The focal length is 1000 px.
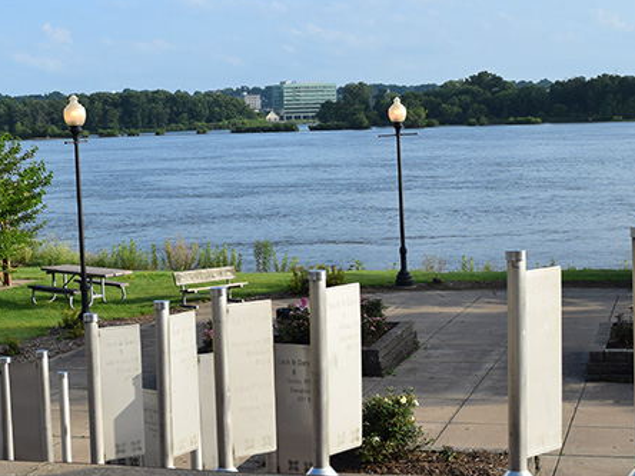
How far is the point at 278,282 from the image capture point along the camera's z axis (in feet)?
64.4

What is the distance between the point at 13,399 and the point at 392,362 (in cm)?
570

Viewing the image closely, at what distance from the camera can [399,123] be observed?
20220mm

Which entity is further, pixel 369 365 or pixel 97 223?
pixel 97 223

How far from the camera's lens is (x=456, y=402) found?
390 inches

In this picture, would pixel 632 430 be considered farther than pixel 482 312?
No

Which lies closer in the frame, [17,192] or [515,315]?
[515,315]

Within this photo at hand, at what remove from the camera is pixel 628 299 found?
16.1 meters

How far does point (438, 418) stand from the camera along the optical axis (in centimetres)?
931

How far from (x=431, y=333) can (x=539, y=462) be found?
6.21 m

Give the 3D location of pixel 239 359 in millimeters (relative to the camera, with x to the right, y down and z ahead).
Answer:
(-482, 754, 6180)

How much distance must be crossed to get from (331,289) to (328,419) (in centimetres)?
82

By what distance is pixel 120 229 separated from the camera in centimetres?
5629

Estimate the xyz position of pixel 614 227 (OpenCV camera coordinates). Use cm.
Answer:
(1485, -50, 4943)

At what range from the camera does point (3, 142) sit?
59.4 ft

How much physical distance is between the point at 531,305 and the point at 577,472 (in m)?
2.52

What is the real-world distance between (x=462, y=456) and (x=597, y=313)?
26.2 feet

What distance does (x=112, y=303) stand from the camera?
17.4 meters

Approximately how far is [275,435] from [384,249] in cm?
3625

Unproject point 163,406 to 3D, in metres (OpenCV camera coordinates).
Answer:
(-0.96, 1.06, 6.25)

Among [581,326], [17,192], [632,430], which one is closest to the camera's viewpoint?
[632,430]

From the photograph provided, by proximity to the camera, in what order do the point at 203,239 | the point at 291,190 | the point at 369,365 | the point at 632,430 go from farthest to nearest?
1. the point at 291,190
2. the point at 203,239
3. the point at 369,365
4. the point at 632,430

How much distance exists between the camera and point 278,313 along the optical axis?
1208cm
